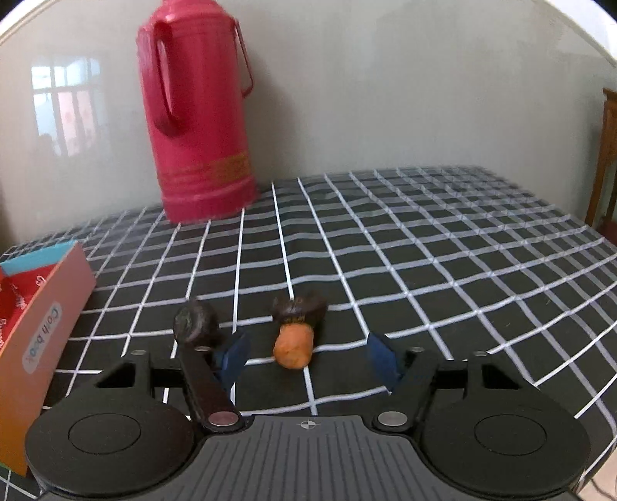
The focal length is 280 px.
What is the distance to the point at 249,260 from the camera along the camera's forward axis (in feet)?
0.915

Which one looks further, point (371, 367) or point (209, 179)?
point (209, 179)

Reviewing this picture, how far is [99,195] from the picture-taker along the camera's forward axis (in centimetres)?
43.8

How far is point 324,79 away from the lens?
0.420 m

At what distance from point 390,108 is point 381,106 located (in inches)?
0.74

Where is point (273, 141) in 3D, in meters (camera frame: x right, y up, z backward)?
(-0.060, 0.216, -0.464)

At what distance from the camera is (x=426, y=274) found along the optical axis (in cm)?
23.9

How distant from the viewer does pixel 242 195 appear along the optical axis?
387mm

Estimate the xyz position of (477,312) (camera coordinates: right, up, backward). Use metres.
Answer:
(0.131, -0.035, -0.193)

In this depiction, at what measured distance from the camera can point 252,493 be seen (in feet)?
0.119

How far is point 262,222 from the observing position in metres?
0.348

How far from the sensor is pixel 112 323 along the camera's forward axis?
0.682ft

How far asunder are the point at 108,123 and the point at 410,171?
0.571 metres

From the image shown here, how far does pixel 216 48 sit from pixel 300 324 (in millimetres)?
334

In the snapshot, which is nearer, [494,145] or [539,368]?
[539,368]

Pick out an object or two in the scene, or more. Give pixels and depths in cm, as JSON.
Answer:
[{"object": "dark cap", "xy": [299, 310], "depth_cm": 17.8}, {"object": "dark round fruit", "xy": [194, 321], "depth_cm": 17.7}]

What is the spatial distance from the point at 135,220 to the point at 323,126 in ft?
1.171

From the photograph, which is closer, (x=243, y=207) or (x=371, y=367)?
(x=371, y=367)
